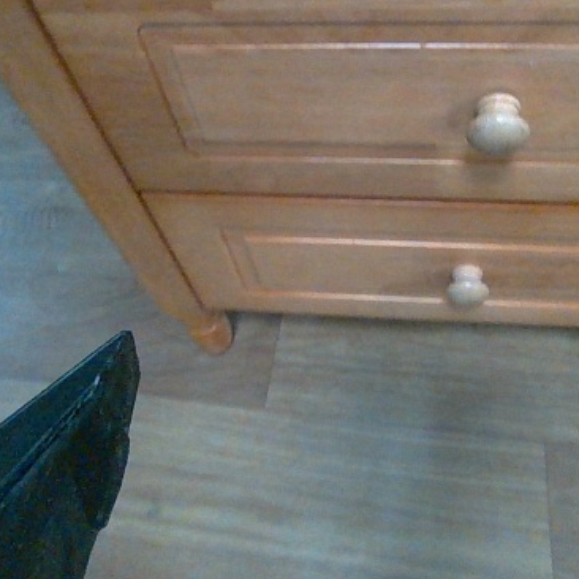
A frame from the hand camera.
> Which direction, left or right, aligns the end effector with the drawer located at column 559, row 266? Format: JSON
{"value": "right"}
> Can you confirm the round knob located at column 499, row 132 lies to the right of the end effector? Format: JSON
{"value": true}
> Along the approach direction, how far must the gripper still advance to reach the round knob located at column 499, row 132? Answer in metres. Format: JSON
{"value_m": 0.157}
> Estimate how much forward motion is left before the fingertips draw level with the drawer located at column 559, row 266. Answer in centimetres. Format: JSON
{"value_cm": 22.7}
